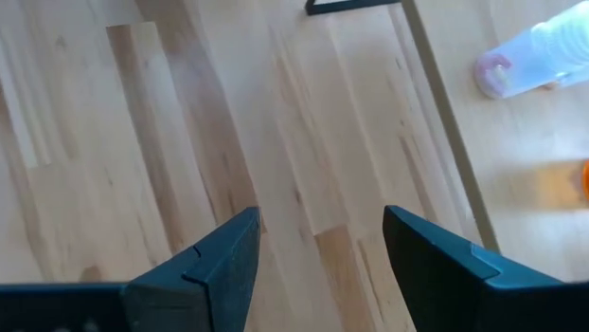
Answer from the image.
[request] Measure the straight-line distance from the surface at 409,189 to the pink bottle @ 544,59.
A) 207mm
B) 121mm
[reply] A) 207mm
[request] Measure the straight-line distance from the surface at 453,120 to the surface at 8,257.
A) 179mm
B) 92mm
C) 682mm
D) 349mm
[reply] D) 349mm
[request] Measure the straight-line distance from the surface at 134,14 to the surface at 480,48.
A) 500mm
B) 303mm
[reply] B) 303mm
[request] Measure the straight-line distance from the surface at 7,97 to the surface at 489,237.
A) 388mm
B) 610mm
[reply] A) 388mm
[request] What distance is the surface at 480,48 from the camera at?
A) 69mm
B) 39mm
C) 122mm
D) 216mm
[reply] D) 216mm
[request] Tell me which of the pink bottle @ 544,59 and the surface at 134,14 is more distant from the lens.
A) the pink bottle @ 544,59
B) the surface at 134,14
[reply] B) the surface at 134,14
[request] The surface at 7,97 — depth?
A) 484mm
B) 256mm
[reply] B) 256mm
[request] How far does the surface at 8,257 lie from the point of view of this shot?
A) 243mm
B) 152mm
[reply] A) 243mm
